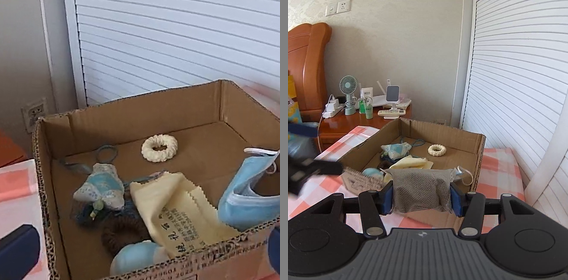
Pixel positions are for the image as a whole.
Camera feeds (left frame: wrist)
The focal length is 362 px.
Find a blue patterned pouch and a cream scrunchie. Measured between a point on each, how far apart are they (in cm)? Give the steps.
Blue patterned pouch: pixel (100, 189), depth: about 33.7 cm
Cream scrunchie: pixel (159, 148), depth: about 45.0 cm
Difference in the image plane: about 6.8 cm
Depth difference = 45.0 - 33.7 = 11.3 cm
Total distance = sqrt(difference in the image plane^2 + depth difference^2) = sqrt(6.8^2 + 11.3^2) = 13.2 cm
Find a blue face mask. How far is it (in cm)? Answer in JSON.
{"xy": [248, 193], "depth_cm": 30.3}
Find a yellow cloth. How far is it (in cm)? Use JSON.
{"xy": [182, 212], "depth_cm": 34.2}
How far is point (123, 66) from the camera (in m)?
0.868
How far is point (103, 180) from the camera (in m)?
0.347
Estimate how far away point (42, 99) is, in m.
1.039
